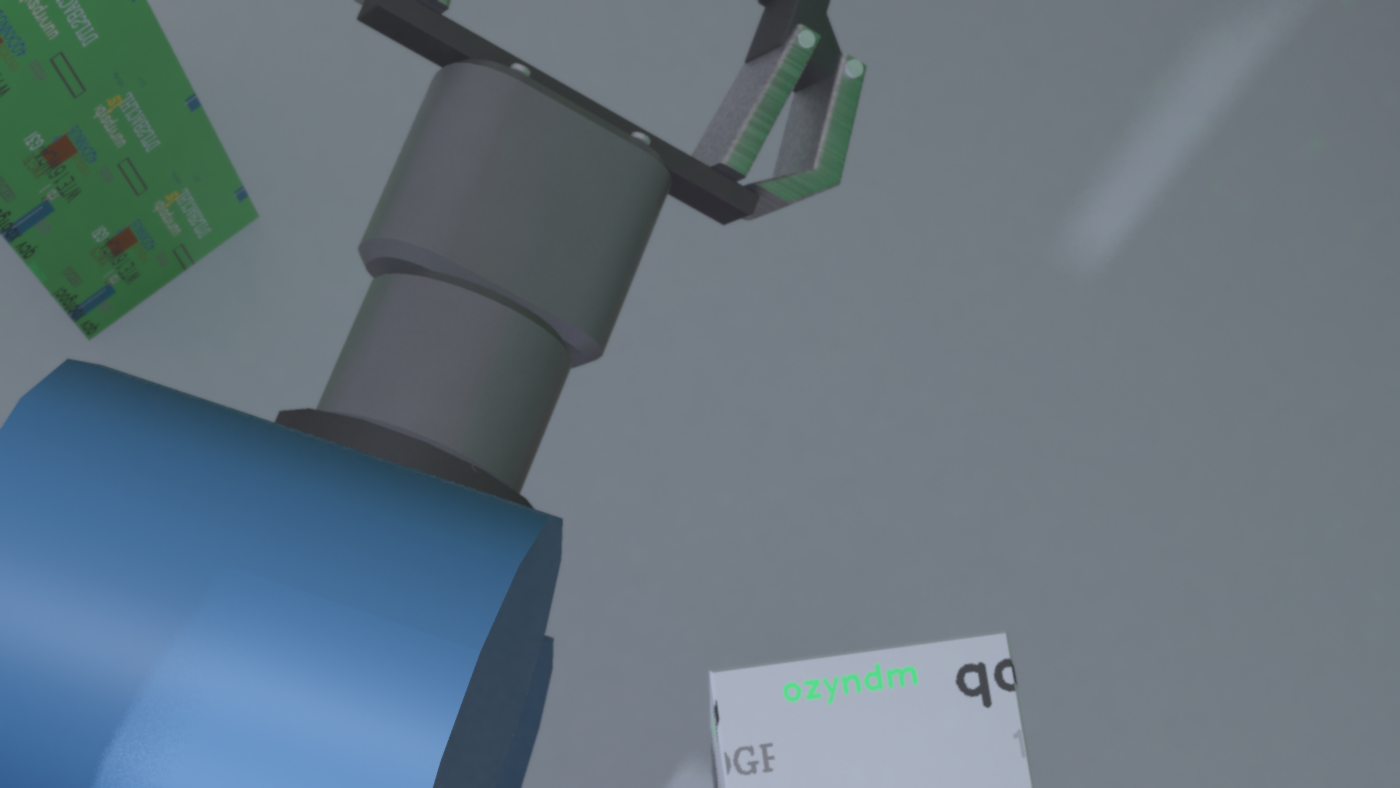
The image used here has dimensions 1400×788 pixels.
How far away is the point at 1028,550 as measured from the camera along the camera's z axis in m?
0.82

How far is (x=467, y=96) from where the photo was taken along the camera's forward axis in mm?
601

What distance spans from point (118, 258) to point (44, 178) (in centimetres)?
7.9

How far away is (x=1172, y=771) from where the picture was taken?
799mm

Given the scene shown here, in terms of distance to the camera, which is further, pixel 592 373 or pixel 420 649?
pixel 592 373

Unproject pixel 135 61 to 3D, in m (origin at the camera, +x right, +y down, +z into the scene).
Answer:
(-0.154, -0.091, 0.705)

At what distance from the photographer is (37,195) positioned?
0.73m

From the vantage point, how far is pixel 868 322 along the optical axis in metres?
0.84

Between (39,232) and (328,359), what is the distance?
0.386 feet

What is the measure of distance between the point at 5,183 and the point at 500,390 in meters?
0.20

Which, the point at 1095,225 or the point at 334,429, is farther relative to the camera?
the point at 1095,225

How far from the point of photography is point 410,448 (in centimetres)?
56.5

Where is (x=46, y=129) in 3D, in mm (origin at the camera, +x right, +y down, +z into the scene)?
(-178, -72, 702)

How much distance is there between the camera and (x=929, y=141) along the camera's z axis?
0.85 metres

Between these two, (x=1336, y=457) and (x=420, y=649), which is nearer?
(x=420, y=649)

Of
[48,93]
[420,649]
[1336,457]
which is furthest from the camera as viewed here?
[1336,457]

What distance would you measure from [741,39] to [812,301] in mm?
95

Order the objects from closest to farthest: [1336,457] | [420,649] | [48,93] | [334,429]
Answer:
1. [420,649]
2. [334,429]
3. [48,93]
4. [1336,457]

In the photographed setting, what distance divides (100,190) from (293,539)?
337mm

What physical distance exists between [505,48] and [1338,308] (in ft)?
0.94

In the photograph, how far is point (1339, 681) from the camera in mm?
806

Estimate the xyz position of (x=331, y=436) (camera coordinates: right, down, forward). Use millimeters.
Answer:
(-81, 9, 569)

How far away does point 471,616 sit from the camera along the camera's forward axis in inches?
17.31
